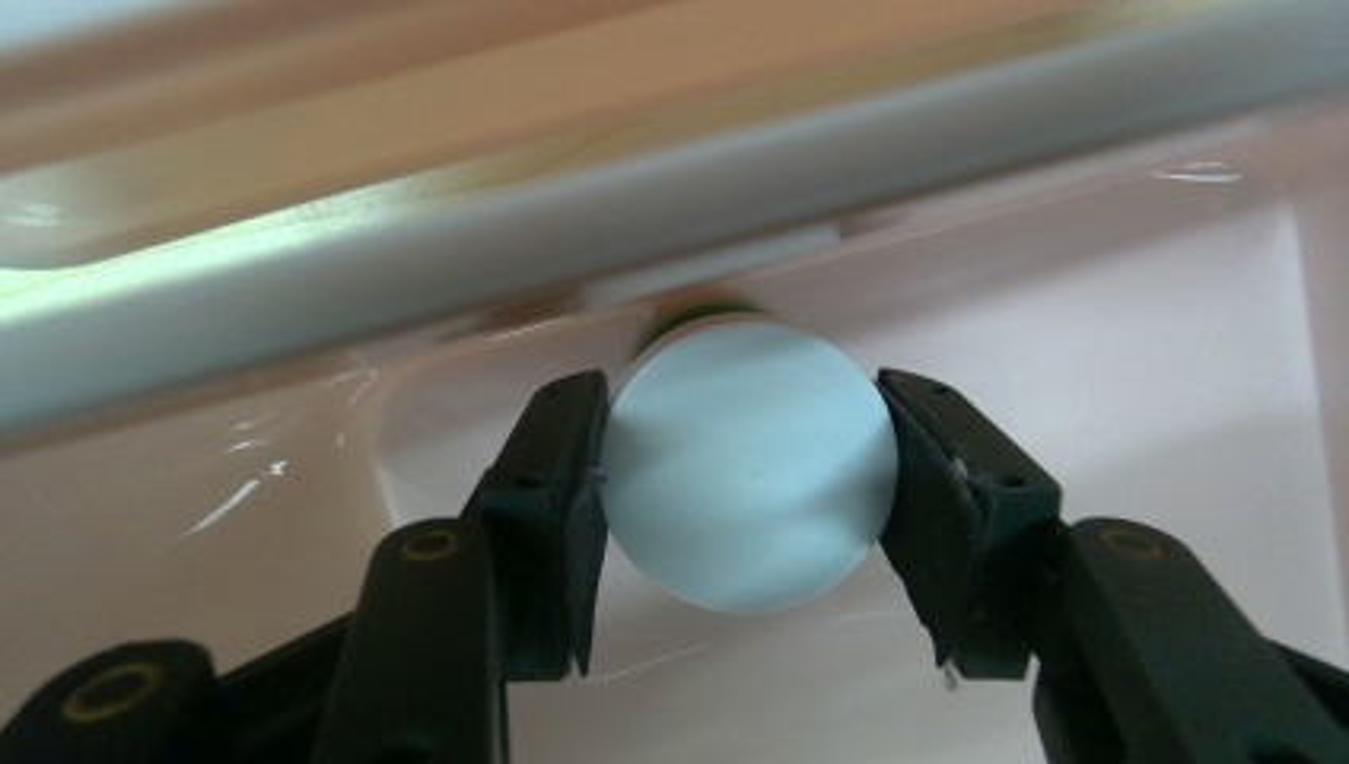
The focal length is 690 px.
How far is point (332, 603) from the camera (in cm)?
15.1
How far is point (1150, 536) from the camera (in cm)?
6.9
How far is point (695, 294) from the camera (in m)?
0.144
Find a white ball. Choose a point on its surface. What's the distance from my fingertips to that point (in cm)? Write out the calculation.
Where the fingertips would meet: at (733, 428), depth ≈ 11.4 cm
White ball: at (752, 453), depth ≈ 8.7 cm
Ahead = object depth - fingertip depth = 8.7 - 11.4 = -2.7 cm
Right of the fingertips ≈ 0.0 cm
Down from the fingertips ≈ 0.2 cm
Distance = √(ahead² + right² + down²) = √((-2.7)² + 0.0² + 0.2²) = 2.7 cm
